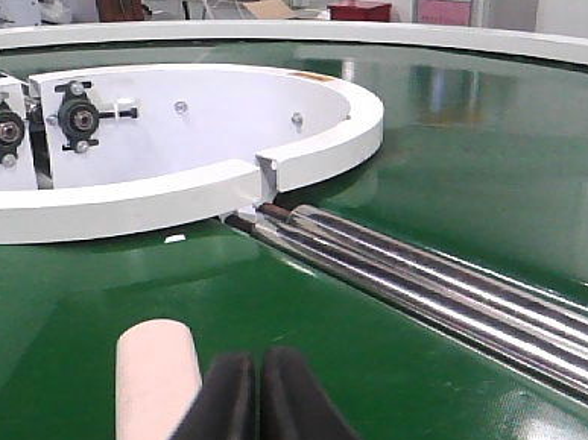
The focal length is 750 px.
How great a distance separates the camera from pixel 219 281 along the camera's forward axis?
1.807ft

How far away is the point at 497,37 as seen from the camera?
4.725ft

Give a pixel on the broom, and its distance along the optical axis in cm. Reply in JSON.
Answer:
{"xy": [155, 386], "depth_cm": 32.8}

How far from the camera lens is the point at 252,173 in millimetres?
667

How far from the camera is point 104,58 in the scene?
148.1cm

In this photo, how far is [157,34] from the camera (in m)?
1.665

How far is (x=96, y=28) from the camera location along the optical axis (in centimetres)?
165.3

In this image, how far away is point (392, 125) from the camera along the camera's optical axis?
97.1 cm

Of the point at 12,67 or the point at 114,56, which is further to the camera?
the point at 114,56

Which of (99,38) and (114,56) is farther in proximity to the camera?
(99,38)

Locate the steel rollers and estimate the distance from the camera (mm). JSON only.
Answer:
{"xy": [494, 317], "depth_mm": 504}

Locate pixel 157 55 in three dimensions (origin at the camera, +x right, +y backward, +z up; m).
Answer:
(-0.277, -1.510, 0.336)

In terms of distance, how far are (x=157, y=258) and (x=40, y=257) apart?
93 millimetres

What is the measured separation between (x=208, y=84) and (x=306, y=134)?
186 millimetres

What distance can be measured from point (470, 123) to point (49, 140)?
23.50 inches

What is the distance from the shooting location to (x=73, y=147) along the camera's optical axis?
1.114 metres

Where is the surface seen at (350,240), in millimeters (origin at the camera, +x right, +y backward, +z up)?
(46, -624, -17)

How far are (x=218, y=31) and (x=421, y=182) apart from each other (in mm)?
1027

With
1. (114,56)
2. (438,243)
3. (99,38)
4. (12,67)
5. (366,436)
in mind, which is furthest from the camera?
(99,38)
